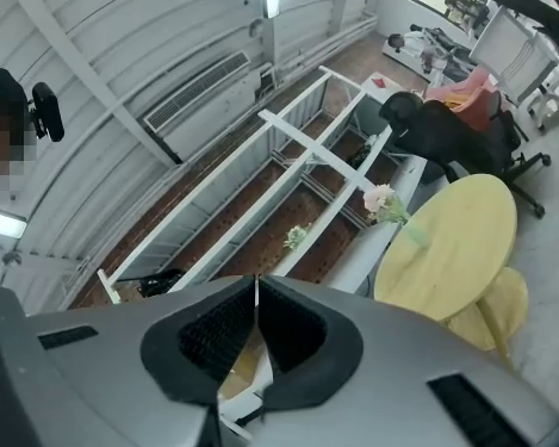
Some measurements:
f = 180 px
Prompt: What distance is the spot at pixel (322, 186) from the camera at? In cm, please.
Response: ~185.6 centimetres

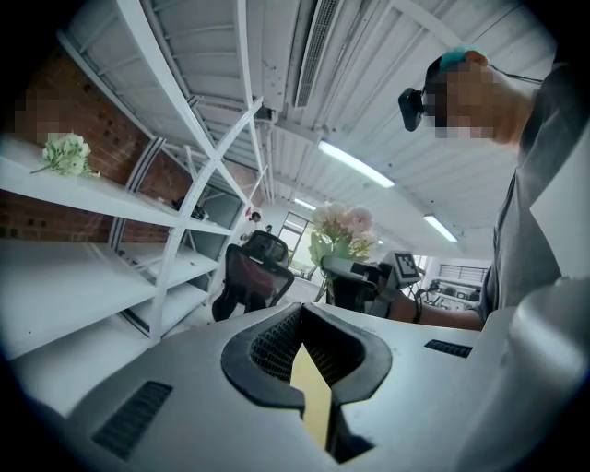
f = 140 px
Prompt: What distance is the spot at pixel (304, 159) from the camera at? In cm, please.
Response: ~263.4 centimetres

